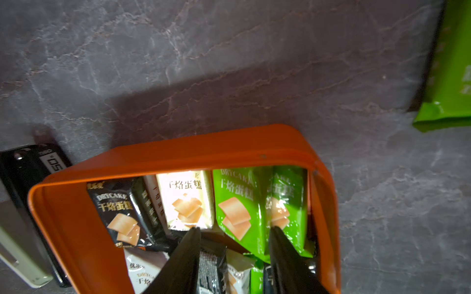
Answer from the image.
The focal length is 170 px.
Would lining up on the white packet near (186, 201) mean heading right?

No.

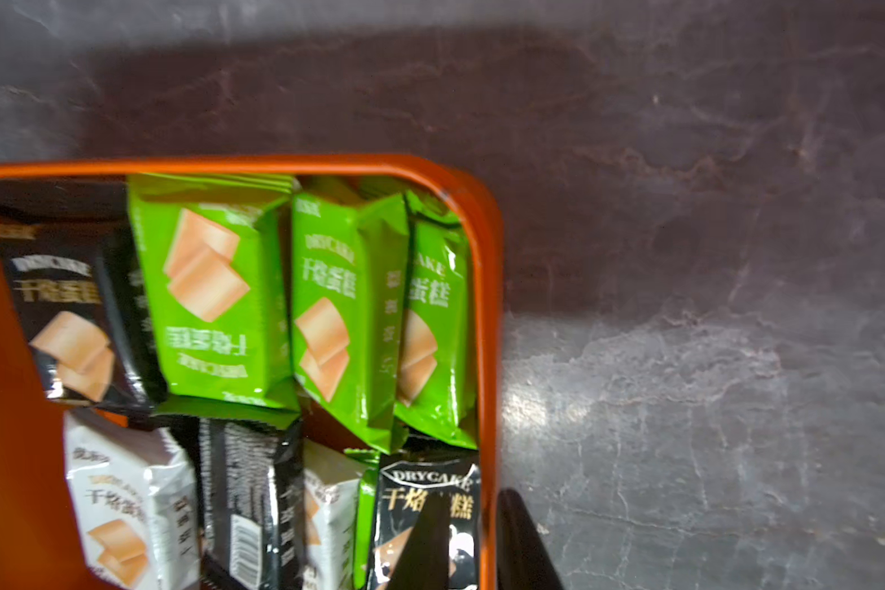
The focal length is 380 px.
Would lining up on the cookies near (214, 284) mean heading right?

No.

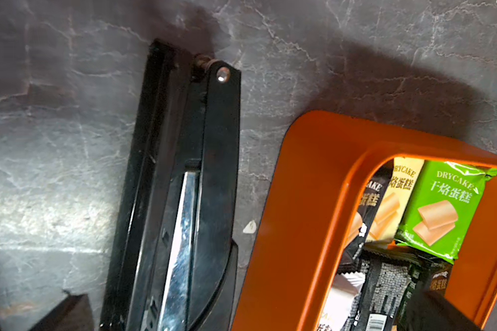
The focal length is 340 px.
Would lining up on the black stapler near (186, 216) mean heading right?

No.

